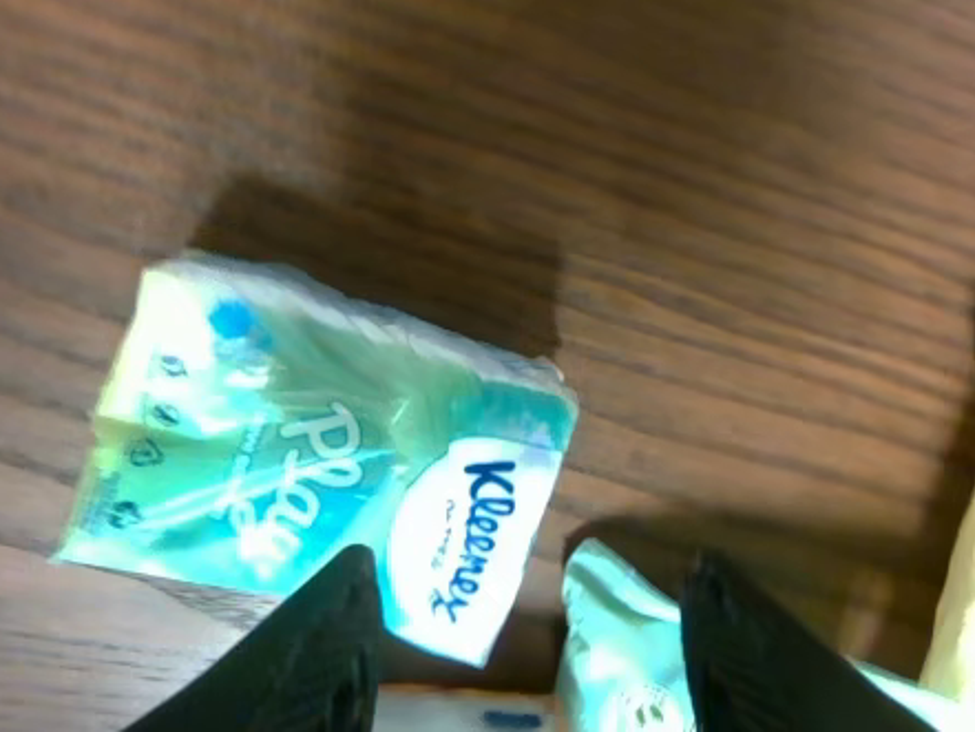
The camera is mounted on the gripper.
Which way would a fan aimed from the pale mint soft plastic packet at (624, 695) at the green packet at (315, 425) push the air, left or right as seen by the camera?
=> Left.
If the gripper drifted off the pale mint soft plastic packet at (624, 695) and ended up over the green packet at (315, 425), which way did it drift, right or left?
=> Left.
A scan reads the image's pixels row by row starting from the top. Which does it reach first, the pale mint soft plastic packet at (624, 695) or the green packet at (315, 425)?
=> The green packet.
